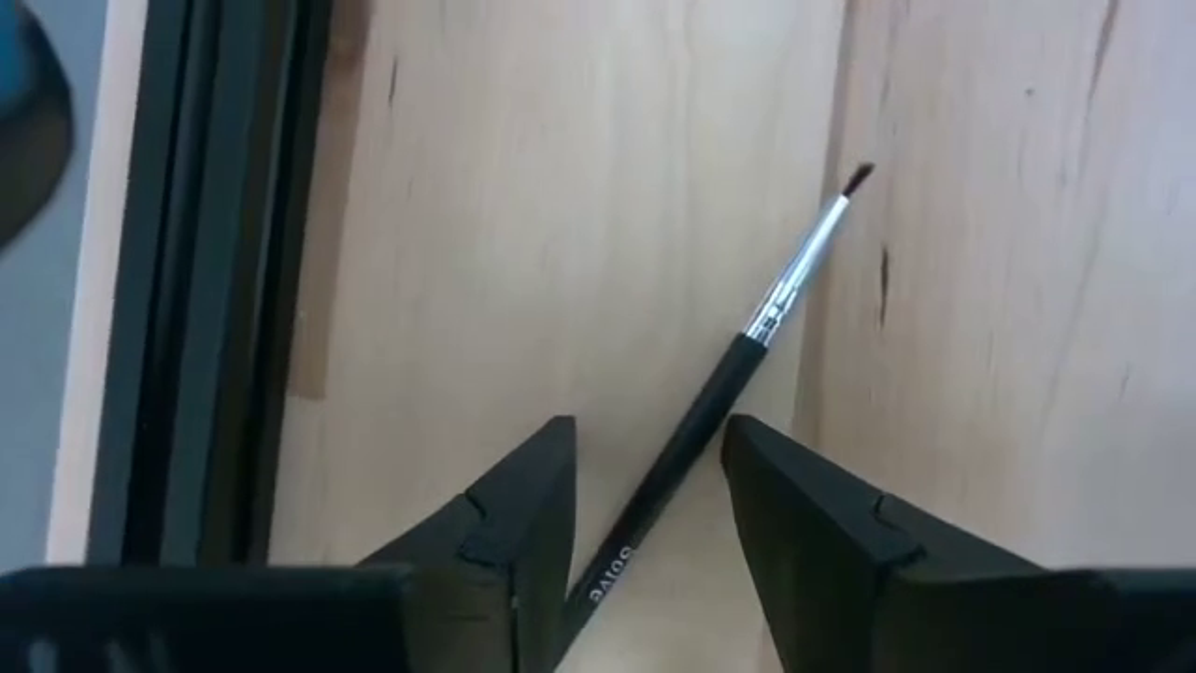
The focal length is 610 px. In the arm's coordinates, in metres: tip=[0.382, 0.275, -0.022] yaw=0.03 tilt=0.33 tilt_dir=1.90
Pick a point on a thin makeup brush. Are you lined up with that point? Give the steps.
Thin makeup brush: pixel (740, 359)
Where the gripper would land: (658, 447)
Gap right in the picture ≈ 0.014 m
Gap up in the picture ≈ 0.017 m
Picture right, in the arm's axes = (cos(yaw), sin(yaw)) = (cos(0.03), sin(0.03)) = (1.000, 0.030)
Picture up, in the arm's axes = (-sin(yaw), cos(yaw)) = (-0.030, 1.000)
Move = gap right × picture right + gap up × picture up = 0.014 × (1.000, 0.030) + 0.017 × (-0.030, 1.000) = (0.013, 0.017) m
New position = tip + move = (0.382, 0.275) + (0.013, 0.017) = (0.395, 0.292) m
Distance to move = √(0.013² + 0.017²) = 0.021 m
Lined up (within 0.02 m)? 0.021 ≥ 0.02, so no
